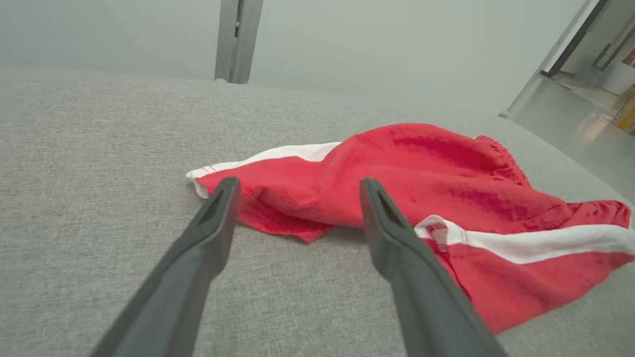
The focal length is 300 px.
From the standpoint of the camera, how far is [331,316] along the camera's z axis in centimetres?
16.2

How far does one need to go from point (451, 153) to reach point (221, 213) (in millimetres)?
253

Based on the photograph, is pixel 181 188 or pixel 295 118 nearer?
pixel 181 188

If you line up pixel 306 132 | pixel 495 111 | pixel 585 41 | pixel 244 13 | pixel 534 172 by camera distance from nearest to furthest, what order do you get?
1. pixel 306 132
2. pixel 534 172
3. pixel 244 13
4. pixel 495 111
5. pixel 585 41

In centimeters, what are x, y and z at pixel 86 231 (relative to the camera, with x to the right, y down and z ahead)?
(-12.4, 2.9, 14.8)

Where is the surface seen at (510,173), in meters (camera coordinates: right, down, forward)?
(0.177, -0.005, 0.288)

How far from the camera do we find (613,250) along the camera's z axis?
260 mm

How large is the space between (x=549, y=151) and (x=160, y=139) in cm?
59.8

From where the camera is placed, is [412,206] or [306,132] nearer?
[412,206]

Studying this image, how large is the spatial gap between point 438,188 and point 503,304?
8.3 centimetres

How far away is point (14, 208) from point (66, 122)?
8.7 centimetres

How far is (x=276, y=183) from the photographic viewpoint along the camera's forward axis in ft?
0.578

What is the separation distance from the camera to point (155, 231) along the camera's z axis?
6.38 inches

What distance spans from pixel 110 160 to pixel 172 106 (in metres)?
0.094

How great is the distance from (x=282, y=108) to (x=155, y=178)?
175 millimetres

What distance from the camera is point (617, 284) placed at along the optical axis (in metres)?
0.280

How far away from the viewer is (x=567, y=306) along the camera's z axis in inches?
9.18

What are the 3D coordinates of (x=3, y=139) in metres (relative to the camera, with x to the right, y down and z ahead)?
(-0.209, -0.026, 0.173)

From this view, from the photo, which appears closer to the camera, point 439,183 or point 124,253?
point 124,253

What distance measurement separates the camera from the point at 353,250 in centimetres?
19.9

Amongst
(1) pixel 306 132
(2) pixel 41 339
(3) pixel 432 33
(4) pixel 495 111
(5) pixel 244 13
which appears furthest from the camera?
(4) pixel 495 111

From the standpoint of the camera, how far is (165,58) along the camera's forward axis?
21.67 inches

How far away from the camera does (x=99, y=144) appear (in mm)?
198
